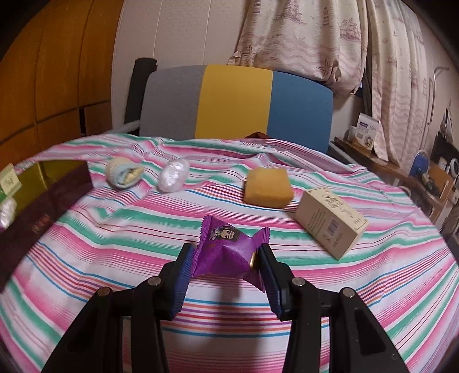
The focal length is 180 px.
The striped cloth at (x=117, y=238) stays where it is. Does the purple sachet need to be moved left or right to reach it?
left

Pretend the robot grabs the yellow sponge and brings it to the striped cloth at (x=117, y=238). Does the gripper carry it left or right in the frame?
left

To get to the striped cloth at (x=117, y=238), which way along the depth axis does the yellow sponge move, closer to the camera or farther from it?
closer

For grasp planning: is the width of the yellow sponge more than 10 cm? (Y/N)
N

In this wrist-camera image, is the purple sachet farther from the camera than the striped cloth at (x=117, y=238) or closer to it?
closer

